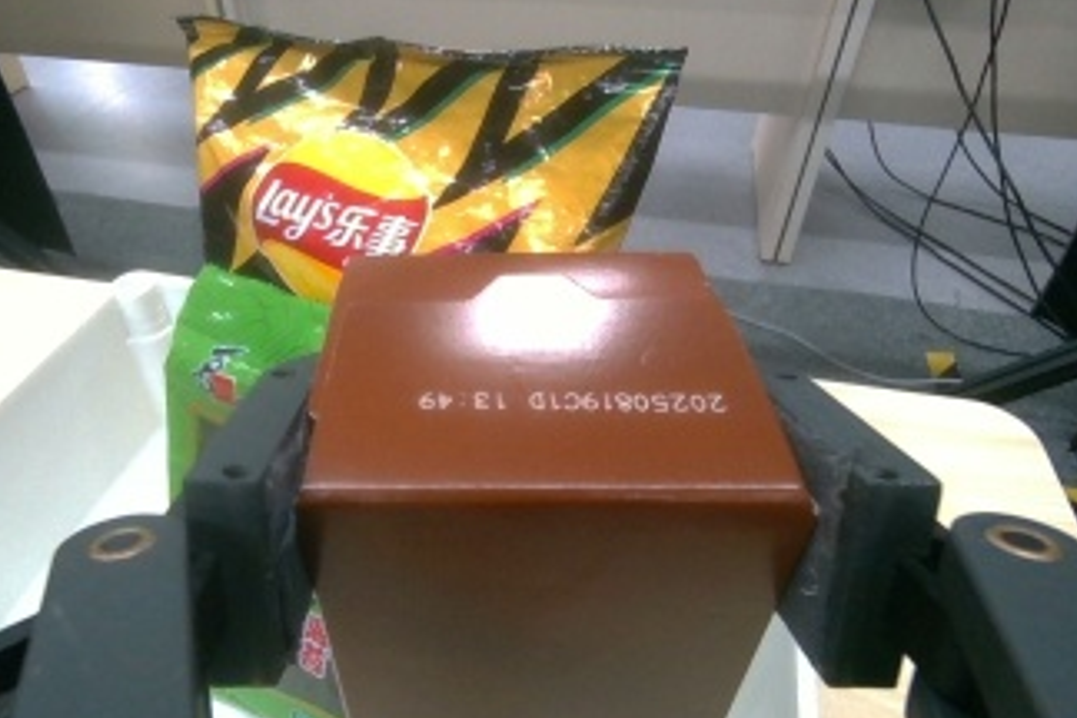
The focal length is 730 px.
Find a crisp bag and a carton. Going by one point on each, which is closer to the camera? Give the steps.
Crisp bag: pixel (423, 141), depth ≈ 20.5 cm
Carton: pixel (550, 520), depth ≈ 7.5 cm
Compare the depths: 7.5 < 20.5
Closer: carton
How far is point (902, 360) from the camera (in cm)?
130.9
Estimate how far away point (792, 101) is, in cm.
131.4
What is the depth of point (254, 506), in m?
0.069
